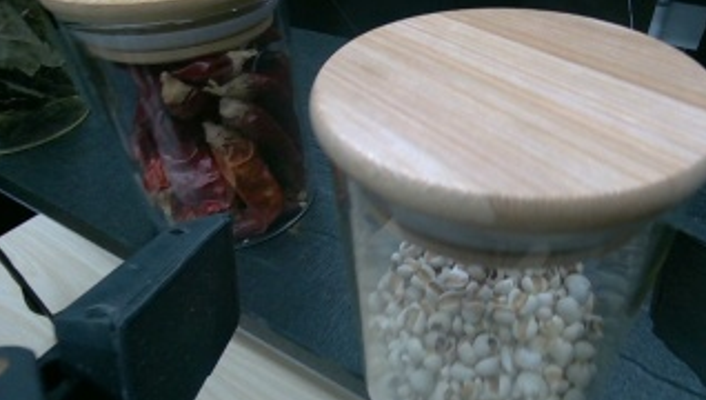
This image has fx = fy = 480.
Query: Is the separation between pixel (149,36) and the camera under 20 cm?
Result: Yes
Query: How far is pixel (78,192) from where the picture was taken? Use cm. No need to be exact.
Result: Approx. 21 cm
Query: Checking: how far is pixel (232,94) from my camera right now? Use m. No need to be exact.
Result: Approx. 0.15 m
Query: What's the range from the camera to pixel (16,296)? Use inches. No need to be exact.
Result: Approx. 19 in
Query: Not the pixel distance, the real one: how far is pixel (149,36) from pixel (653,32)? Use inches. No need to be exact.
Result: Approx. 78 in
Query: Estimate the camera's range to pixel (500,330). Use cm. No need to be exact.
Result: Approx. 8 cm
